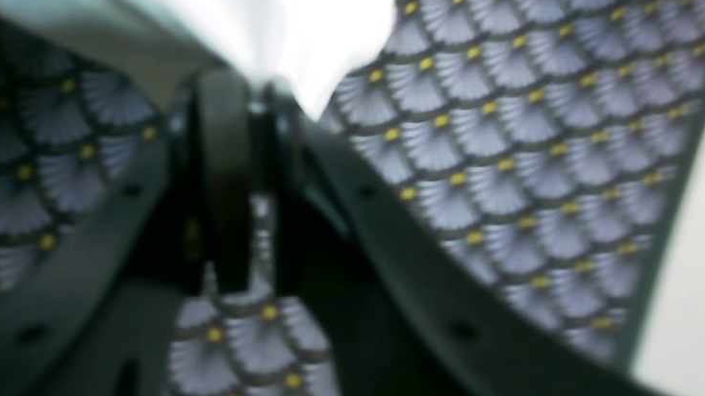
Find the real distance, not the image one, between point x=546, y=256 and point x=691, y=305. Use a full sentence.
The distance of point x=546, y=256 from point x=691, y=305 is about 8.7 cm.

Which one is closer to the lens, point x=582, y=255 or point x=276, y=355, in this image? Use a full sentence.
Between point x=582, y=255 and point x=276, y=355, the lens is nearest to point x=276, y=355.

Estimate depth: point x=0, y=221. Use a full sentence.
The distance from the camera to point x=0, y=221 comes out to 18.7 cm.

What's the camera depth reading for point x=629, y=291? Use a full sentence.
Measured from the camera, point x=629, y=291 is 29.7 cm away.

